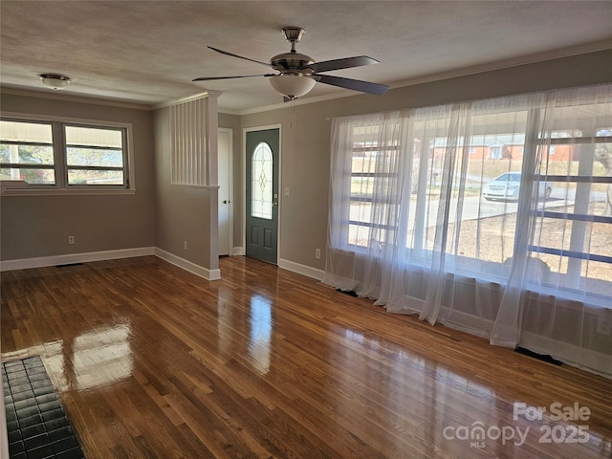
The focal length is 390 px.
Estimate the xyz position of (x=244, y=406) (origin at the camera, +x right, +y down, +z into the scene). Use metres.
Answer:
(-0.39, 1.12, 2.48)

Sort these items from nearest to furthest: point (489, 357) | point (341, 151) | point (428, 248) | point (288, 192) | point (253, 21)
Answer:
point (253, 21) → point (489, 357) → point (428, 248) → point (341, 151) → point (288, 192)

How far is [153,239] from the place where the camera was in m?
6.70

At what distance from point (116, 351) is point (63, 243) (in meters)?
3.46

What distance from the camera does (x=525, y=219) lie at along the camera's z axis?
10.9 ft

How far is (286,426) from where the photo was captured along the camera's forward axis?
230 centimetres

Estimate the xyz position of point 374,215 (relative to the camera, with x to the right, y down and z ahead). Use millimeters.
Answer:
(786, -159, 4516)

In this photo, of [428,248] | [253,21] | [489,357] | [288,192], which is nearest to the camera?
[253,21]

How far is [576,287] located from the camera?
3127 millimetres

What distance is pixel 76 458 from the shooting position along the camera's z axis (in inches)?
79.4

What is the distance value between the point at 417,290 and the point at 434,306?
0.31m

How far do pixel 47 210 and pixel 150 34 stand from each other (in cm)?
398

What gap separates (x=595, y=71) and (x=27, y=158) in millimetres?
6569

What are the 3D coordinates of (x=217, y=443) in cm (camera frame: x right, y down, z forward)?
(-48, 117, 215)

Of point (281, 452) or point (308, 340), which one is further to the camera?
point (308, 340)

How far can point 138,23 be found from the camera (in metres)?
2.67

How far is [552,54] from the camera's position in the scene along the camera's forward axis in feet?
10.2

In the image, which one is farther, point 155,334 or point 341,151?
point 341,151

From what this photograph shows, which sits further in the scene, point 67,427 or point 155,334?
point 155,334

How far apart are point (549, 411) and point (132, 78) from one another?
4856 mm

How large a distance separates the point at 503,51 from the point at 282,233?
3815mm

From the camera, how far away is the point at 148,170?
6547 millimetres

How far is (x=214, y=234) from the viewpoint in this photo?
524 cm
